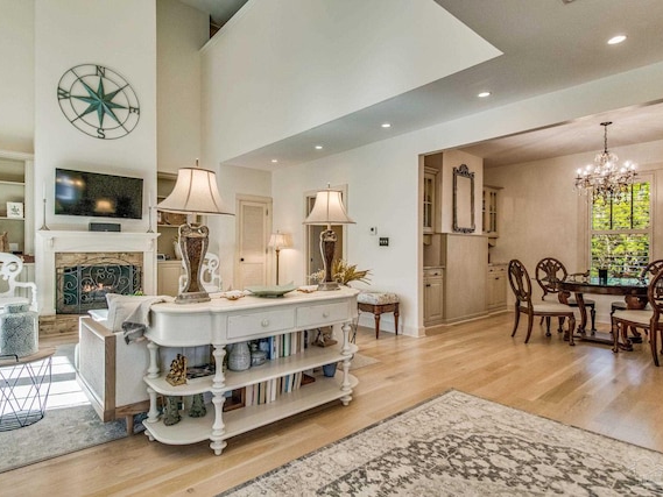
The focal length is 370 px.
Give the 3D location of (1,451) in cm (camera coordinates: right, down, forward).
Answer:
(-188, 115, 208)

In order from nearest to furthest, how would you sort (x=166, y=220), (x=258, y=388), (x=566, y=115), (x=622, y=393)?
(x=258, y=388) → (x=622, y=393) → (x=566, y=115) → (x=166, y=220)

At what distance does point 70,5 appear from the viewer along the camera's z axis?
5352 mm

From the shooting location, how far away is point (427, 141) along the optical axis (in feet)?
16.2

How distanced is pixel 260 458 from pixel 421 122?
410cm

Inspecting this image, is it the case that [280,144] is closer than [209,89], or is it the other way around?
[280,144]

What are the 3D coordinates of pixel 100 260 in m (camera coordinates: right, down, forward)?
(-3.48, 0.18, 5.55)

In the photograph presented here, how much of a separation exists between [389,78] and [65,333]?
5.39 meters

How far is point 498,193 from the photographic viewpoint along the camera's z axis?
777cm

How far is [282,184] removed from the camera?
7442 millimetres

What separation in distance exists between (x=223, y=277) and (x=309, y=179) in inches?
96.4

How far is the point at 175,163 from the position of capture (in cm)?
711

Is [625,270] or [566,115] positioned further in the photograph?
[625,270]

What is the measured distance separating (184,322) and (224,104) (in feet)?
18.9

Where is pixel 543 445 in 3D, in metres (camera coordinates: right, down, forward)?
(1.25, 1.17, 2.26)

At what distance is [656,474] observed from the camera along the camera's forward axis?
6.51ft

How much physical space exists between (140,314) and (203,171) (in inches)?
36.7

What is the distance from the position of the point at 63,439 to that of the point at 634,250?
7701 millimetres

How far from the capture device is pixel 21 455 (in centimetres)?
204

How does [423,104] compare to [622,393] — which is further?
[423,104]

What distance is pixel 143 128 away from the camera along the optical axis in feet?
19.8

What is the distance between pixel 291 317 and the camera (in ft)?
8.10

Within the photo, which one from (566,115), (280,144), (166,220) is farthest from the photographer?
(166,220)
